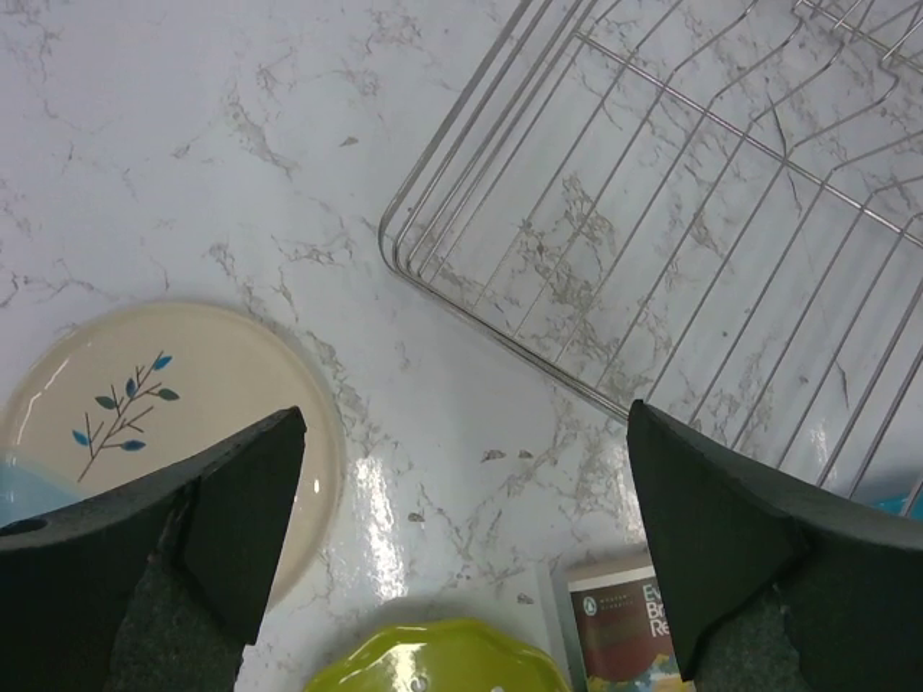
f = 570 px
- To bring the cream plate at (173,389) to the lime plate at (433,656), should the robot move it toward the left or the right side of the image?
= right
- If the robot picked up the lime plate at (433,656) and carried it over to the cream plate at (173,389), would it move up or down in the image?
= up
- Is 5 cm forward too far, in the sense that the gripper's fingertips would go past the cream plate at (173,389)? (Y/N)
= N.
